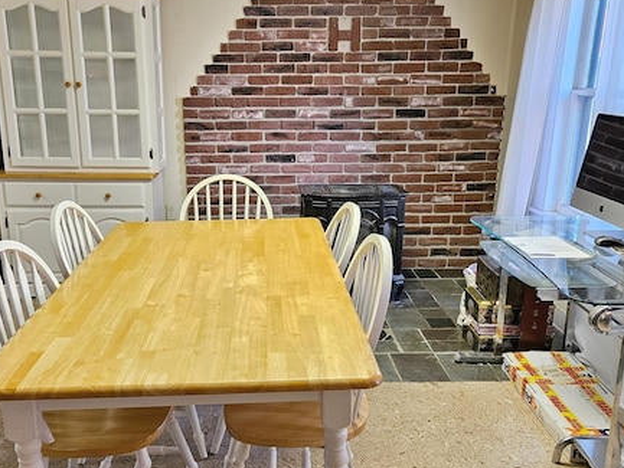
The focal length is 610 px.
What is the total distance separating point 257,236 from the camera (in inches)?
91.1

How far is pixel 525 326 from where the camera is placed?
296 centimetres

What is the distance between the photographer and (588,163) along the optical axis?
8.10ft

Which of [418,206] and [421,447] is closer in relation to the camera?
[421,447]

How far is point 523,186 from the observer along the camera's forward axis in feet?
11.2

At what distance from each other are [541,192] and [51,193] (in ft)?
9.14

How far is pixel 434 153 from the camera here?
4064mm

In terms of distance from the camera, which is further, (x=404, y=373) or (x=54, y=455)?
(x=404, y=373)

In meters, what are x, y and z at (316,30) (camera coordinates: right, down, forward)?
(0.02, -1.26, 3.84)

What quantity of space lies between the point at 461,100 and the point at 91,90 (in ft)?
7.49

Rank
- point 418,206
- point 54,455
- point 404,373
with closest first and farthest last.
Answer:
point 54,455 < point 404,373 < point 418,206

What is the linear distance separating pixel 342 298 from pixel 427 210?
2596 millimetres

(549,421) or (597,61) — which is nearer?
(549,421)

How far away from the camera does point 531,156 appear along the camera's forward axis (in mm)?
3367

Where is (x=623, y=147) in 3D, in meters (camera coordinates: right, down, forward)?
(1.12, -0.31, 2.25)

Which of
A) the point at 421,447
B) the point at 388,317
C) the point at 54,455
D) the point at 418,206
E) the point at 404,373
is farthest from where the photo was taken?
the point at 418,206

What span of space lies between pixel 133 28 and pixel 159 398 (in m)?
2.71

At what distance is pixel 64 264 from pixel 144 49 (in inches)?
70.0

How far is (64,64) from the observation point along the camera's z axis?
343 cm

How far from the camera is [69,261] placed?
216 cm

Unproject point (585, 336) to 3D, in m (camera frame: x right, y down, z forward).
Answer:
(1.27, 0.48, 2.91)

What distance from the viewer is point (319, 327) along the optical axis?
1500mm

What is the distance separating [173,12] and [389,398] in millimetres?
2640
